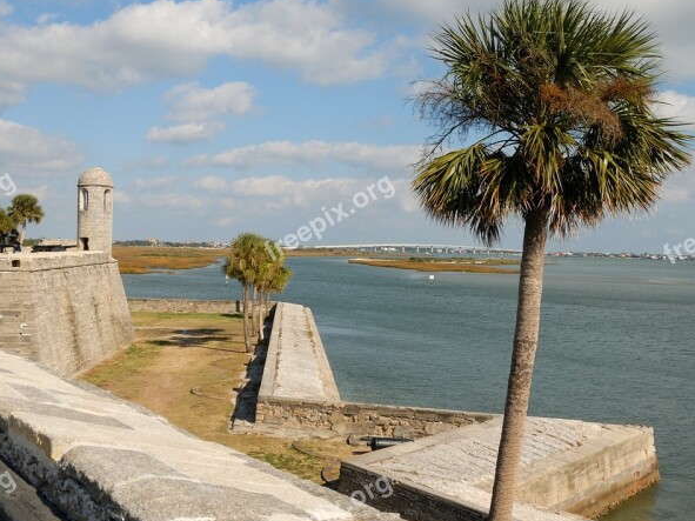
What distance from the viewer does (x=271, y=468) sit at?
347 cm

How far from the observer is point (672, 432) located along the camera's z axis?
2411 centimetres

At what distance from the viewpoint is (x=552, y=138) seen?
26.5 ft

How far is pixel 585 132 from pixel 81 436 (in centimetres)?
720

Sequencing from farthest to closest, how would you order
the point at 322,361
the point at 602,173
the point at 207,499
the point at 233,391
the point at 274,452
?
the point at 322,361 → the point at 233,391 → the point at 274,452 → the point at 602,173 → the point at 207,499

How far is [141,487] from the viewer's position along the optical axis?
234 cm

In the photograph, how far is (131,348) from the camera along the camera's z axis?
32.6 metres

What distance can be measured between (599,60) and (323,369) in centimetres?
2167

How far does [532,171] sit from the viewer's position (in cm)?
810

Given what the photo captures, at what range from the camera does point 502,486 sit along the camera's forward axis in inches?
344

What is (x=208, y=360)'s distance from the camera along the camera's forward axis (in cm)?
2970

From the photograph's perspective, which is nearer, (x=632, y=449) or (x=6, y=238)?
(x=632, y=449)

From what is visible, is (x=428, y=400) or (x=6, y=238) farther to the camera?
(x=6, y=238)

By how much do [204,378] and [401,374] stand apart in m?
11.1

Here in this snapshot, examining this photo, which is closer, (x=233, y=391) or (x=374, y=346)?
(x=233, y=391)

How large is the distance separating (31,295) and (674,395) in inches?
1097

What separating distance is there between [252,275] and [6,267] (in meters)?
12.6

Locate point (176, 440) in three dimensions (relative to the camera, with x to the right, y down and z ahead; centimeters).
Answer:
(-100, 105, 383)

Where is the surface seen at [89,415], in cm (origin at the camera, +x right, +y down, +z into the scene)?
(-149, 90, 380)

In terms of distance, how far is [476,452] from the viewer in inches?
584

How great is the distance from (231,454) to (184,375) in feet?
76.6

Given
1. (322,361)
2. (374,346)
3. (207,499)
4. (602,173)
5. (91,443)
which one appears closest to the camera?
(207,499)

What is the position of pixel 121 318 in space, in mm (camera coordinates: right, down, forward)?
(-11468, 2930, 33308)
